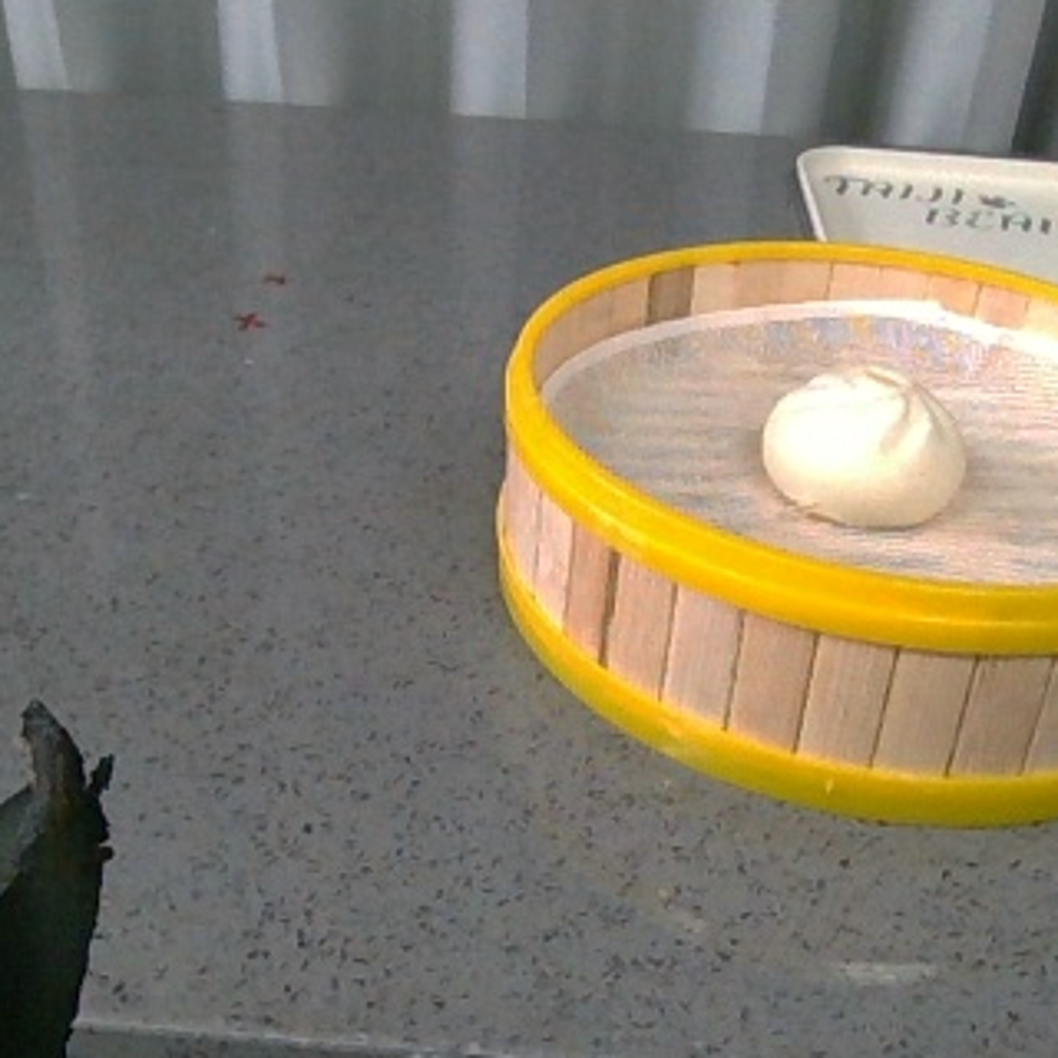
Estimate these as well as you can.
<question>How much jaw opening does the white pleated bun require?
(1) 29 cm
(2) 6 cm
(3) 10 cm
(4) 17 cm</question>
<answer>(2)</answer>
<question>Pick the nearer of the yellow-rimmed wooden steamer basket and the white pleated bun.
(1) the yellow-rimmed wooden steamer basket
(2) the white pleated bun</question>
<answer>(1)</answer>
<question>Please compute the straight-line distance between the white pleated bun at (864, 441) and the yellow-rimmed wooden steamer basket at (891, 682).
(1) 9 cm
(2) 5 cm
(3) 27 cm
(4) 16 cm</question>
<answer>(1)</answer>
